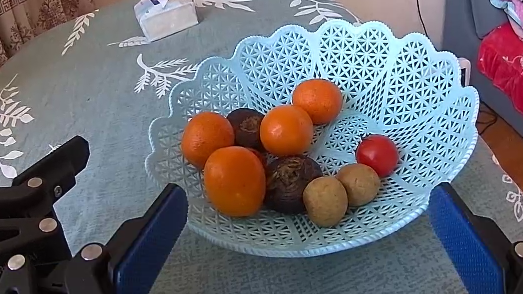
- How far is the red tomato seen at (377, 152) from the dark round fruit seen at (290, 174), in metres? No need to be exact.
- approx. 0.05 metres
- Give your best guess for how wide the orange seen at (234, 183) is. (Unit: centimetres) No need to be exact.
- approx. 3 centimetres
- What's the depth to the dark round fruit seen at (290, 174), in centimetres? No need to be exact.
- approx. 18 centimetres
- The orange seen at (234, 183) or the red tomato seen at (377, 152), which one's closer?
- the orange
